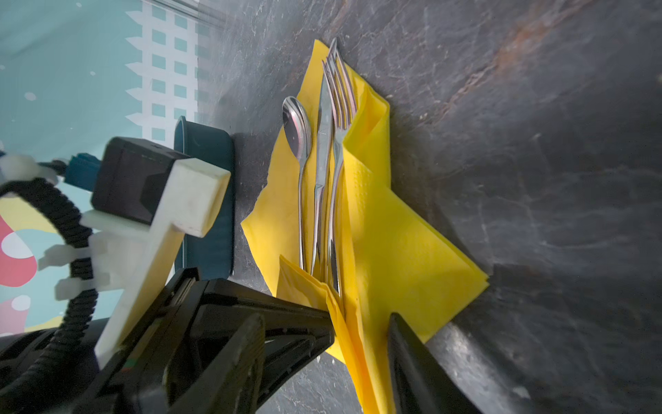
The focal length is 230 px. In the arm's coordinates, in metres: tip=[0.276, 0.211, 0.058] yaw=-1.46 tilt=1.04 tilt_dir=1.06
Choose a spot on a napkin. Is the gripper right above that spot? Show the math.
Napkin: pixel (408, 273)
Going straight down, the gripper lands at: (393, 303)
Offset right in the picture ≈ 0.018 m
Offset up in the picture ≈ 0.020 m
Picture right, in the arm's axes = (cos(yaw), sin(yaw)) = (cos(-1.46), sin(-1.46)) = (0.111, -0.994)
Picture up, in the arm's axes = (-sin(yaw), cos(yaw)) = (0.994, 0.111)
Move = offset right × picture right + offset up × picture up = 0.018 × (0.111, -0.994) + 0.020 × (0.994, 0.111) = (0.022, -0.016) m
Target = tip + move = (0.276, 0.211) + (0.022, -0.016) = (0.298, 0.195) m
Distance to move = √(0.022² + (-0.016)²) = 0.027 m
Lined up (within 0.02 m)? 0.027 ≥ 0.02, so no
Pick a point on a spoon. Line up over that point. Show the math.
Spoon: pixel (295, 118)
Going straight down, the gripper lands at: (393, 303)
Offset right in the picture ≈ -0.071 m
Offset up in the picture ≈ 0.111 m
Picture right, in the arm's axes = (cos(yaw), sin(yaw)) = (cos(-1.46), sin(-1.46)) = (0.111, -0.994)
Picture up, in the arm's axes = (-sin(yaw), cos(yaw)) = (0.994, 0.111)
Move = offset right × picture right + offset up × picture up = -0.071 × (0.111, -0.994) + 0.111 × (0.994, 0.111) = (0.102, 0.083) m
Target = tip + move = (0.276, 0.211) + (0.102, 0.083) = (0.378, 0.294) m
Distance to move = √(0.102² + 0.083²) = 0.132 m
Lined up before the move (within 0.02 m)? 0.132 ≥ 0.02, so no
